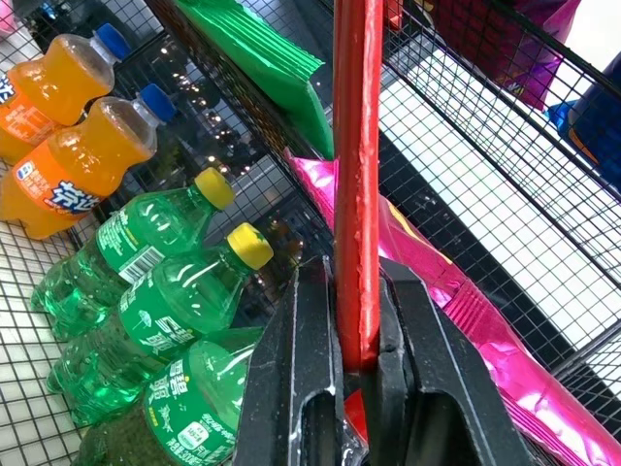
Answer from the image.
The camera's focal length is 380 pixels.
Where along the depth axis is the surface at (46, 375), counting from the camera, in meters? No need to be exact. Tell me briefly.
Roughly 0.25 m.

please estimate depth for the surface at (358, 363)
In meters, please. No need to be exact. Tell me briefly.
Looks like 0.07 m.

Please tell me whether the surface at (405, 371) or the surface at (159, 369) is farther from the camera. Answer in a sentence.
The surface at (159, 369) sits farther back.

What's the z-distance of the surface at (29, 310) from the camera, in meters? No need to be exact. Answer in a sentence.
It's roughly 0.27 m from the lens.

